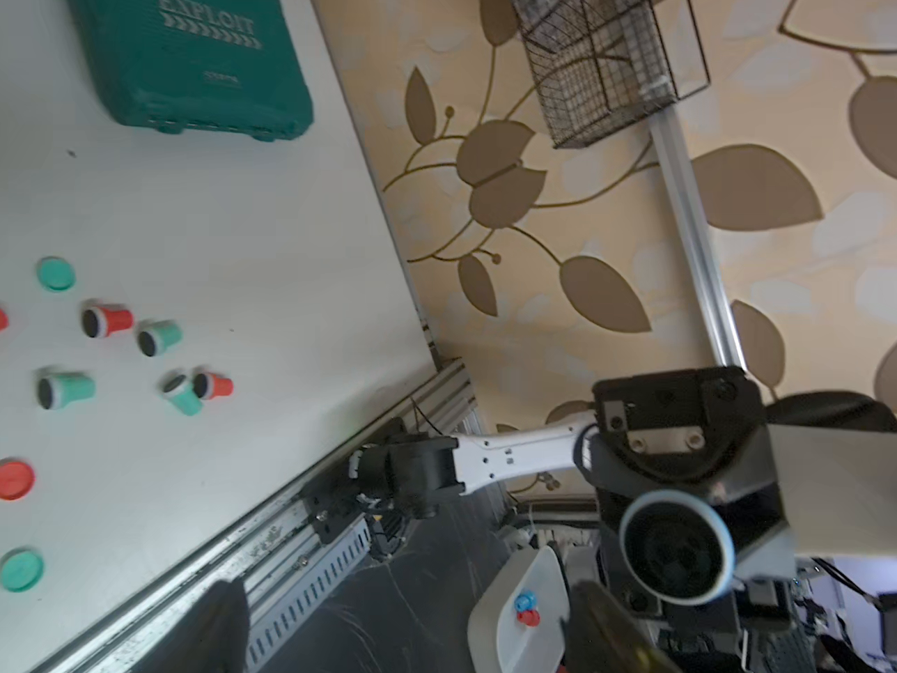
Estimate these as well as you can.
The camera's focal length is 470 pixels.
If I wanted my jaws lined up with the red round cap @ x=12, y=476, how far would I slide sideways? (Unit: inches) left 11.7 inches
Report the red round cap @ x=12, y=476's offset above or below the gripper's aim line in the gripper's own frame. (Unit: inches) down 6.1 inches
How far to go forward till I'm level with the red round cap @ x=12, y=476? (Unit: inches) approximately 8.2 inches
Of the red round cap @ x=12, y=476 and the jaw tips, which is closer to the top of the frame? the red round cap @ x=12, y=476
